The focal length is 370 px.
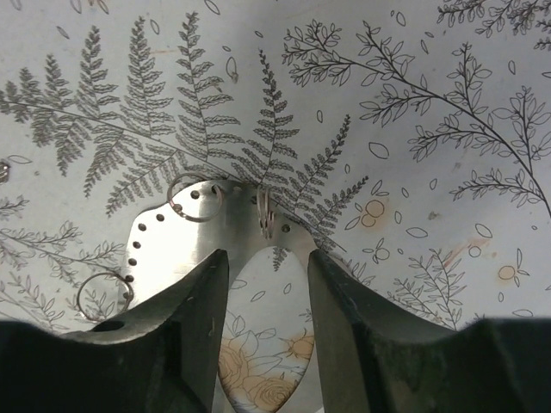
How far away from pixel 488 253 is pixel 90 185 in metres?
0.188

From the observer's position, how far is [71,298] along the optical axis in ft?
0.596

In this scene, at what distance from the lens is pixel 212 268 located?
117 millimetres

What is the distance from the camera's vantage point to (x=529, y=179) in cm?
16.8

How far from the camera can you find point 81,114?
0.150 meters

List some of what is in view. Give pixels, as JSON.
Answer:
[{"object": "keyring", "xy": [174, 206]}]

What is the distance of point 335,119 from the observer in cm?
15.4

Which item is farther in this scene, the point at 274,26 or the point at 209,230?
the point at 209,230

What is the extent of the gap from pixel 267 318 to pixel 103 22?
15.0cm

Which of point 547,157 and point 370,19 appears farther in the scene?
point 547,157

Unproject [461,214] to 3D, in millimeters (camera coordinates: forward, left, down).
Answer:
(173, -86, 4)

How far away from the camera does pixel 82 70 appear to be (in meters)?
0.143

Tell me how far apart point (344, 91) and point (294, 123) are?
0.94 inches

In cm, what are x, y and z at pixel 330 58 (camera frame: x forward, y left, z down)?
(14.6, -2.1, -5.8)

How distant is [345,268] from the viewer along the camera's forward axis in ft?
0.594

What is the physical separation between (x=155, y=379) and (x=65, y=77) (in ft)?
0.435

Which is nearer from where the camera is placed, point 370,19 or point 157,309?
point 157,309

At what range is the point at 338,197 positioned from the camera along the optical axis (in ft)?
0.549
